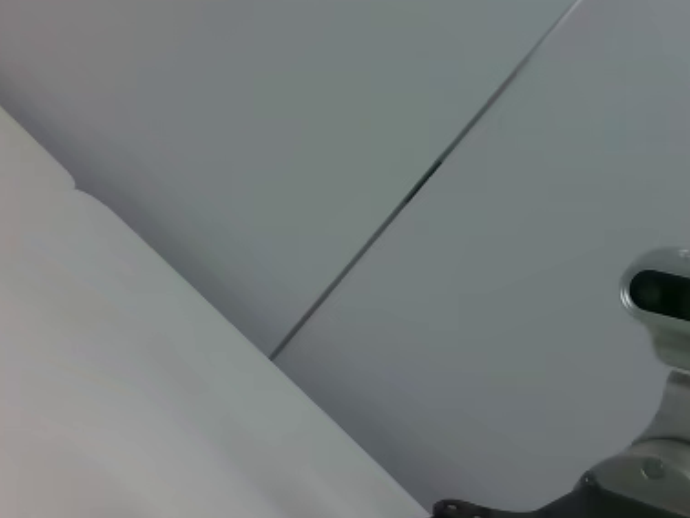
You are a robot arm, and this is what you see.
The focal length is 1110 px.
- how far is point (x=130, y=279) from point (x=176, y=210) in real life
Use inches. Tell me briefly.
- Point (x=176, y=210) and point (x=130, y=279) sit about 6in from each other.
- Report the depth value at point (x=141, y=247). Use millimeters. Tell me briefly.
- Looking through the camera, point (x=141, y=247) is about 876mm away.
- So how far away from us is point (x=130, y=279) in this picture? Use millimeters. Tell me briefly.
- Point (x=130, y=279) sits 790mm from the camera.
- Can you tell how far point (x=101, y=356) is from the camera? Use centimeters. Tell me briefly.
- The distance from the camera to point (x=101, y=356) is 64cm.
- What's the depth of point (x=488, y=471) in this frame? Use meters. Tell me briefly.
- From the viewpoint of this photo, point (x=488, y=471) is 0.87m away.
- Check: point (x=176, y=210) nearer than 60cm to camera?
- No.
